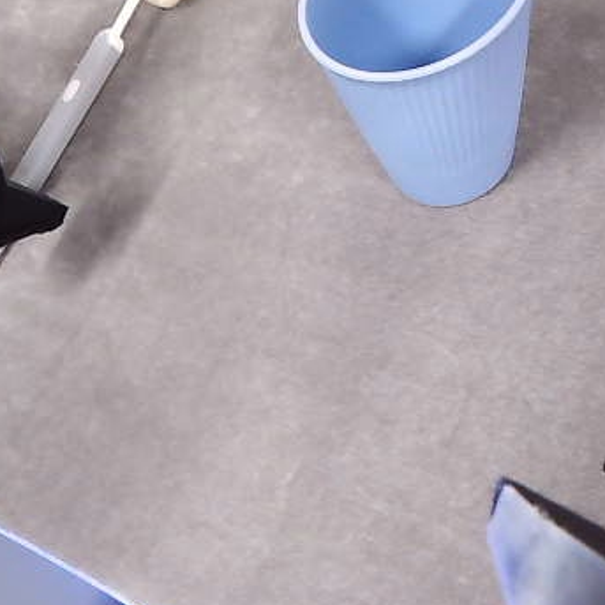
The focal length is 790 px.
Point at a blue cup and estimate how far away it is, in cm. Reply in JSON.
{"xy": [413, 9], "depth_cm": 32.5}
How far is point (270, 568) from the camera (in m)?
0.33
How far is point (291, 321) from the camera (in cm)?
37.1
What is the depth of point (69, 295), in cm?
42.6
